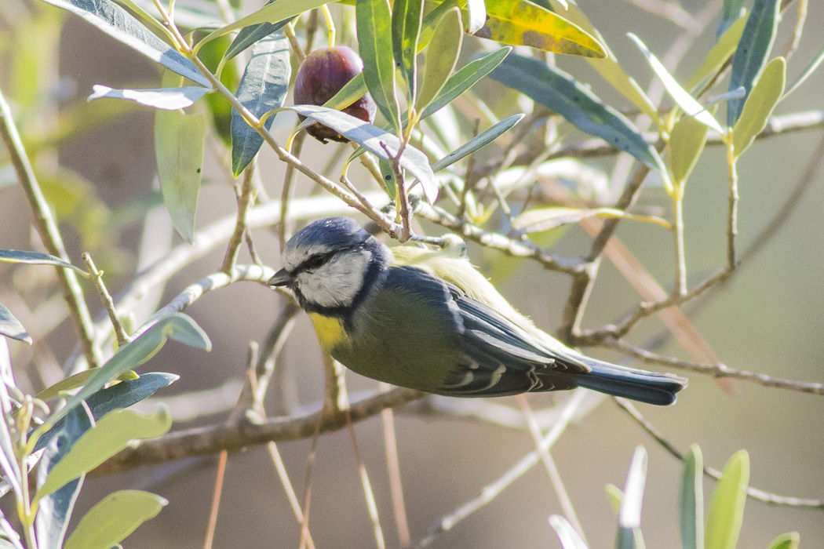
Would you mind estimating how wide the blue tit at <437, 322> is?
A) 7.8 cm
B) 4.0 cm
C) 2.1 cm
B
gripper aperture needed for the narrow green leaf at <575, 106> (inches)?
0.4 in.
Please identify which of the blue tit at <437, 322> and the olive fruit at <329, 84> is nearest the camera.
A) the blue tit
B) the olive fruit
B
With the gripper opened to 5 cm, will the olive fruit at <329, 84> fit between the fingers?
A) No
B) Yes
B
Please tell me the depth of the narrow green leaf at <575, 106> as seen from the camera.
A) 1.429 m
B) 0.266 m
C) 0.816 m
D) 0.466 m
B
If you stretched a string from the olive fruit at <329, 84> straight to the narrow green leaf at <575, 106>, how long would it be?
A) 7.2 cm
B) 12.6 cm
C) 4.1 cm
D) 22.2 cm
A
